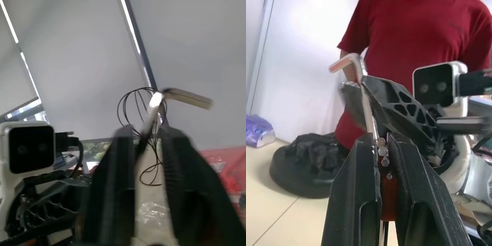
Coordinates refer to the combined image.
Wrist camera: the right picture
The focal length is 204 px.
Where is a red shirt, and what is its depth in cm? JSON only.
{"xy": [417, 40], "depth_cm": 57.3}
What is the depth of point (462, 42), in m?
0.592
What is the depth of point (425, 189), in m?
0.062
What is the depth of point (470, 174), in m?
0.181
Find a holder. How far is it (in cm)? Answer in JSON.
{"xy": [388, 190], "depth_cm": 7.1}
